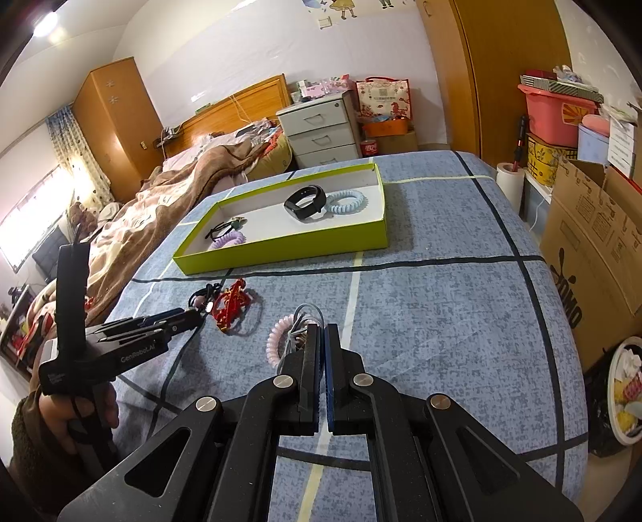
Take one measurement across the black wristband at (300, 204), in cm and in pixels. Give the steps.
Physical size ~ 5.2 cm
Edges: (288, 211), (324, 193)
Apparent size = sqrt((324 - 288)**2 + (211 - 193)**2) = 40 px
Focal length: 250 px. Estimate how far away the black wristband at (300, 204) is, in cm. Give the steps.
Depth = focal length * physical size / apparent size = 250 * 5.2 / 40 = 32.5 cm
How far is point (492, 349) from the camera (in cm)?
13.1
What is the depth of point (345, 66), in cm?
126.9
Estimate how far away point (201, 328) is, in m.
0.228
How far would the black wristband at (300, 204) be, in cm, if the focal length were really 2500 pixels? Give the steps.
Depth = focal length * physical size / apparent size = 2500 * 5.2 / 40 = 325.0 cm
